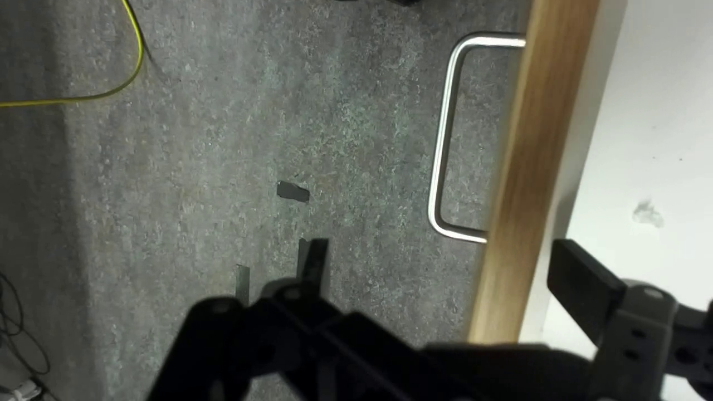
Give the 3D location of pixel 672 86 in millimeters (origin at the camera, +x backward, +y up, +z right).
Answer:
(-217, 61, 167)

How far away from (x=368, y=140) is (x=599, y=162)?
0.797m

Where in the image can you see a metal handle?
[443,137]

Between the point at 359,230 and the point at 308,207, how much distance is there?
6.12 inches

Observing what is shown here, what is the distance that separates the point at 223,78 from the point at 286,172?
301mm

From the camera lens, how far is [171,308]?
1427 millimetres

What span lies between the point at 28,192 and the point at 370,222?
133.8 centimetres

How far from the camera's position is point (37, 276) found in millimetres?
1646

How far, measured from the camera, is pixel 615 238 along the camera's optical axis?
0.810ft

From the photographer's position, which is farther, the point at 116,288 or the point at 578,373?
the point at 116,288

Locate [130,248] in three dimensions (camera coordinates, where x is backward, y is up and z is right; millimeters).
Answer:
(-1411, -164, -786)

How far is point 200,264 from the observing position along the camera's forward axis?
131.8cm

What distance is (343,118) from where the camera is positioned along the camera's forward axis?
1.020 metres

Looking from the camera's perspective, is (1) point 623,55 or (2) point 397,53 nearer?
(1) point 623,55

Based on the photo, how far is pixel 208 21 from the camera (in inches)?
41.72

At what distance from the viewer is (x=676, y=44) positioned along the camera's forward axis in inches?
8.32

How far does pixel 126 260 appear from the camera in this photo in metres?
1.432

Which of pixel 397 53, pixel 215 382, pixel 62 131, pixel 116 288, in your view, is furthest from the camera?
pixel 116 288
